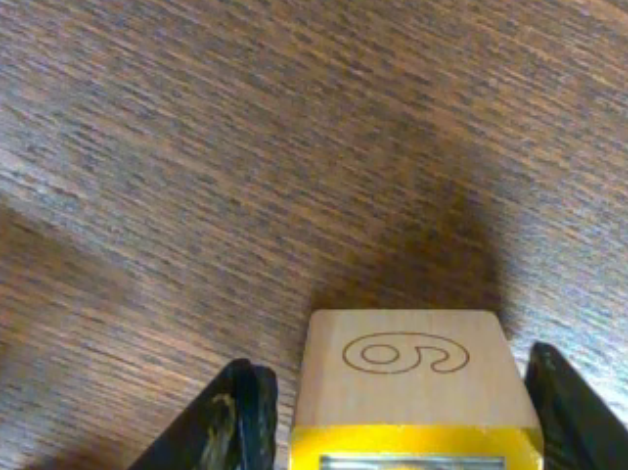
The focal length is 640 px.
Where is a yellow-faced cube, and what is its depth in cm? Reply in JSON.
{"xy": [415, 429], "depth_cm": 7.4}
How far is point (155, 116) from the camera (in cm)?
9.8
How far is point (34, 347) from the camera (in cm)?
10.7
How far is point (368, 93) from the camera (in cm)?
9.7
